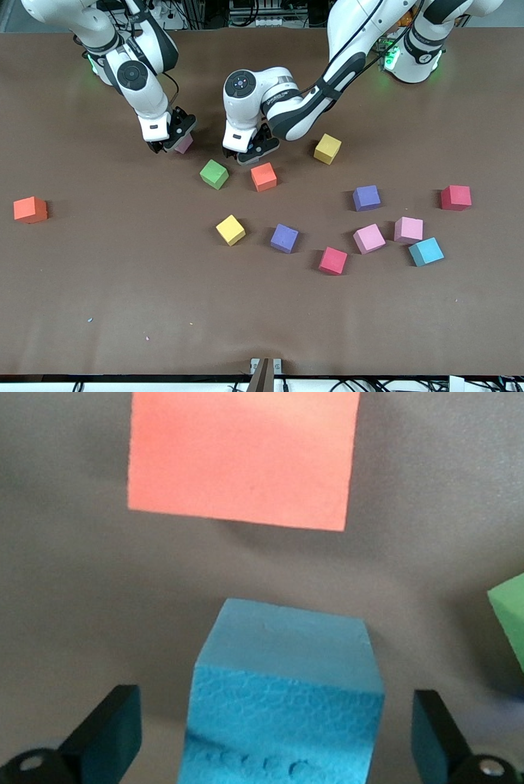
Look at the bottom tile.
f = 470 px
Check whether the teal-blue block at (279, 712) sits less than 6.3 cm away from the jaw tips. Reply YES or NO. YES
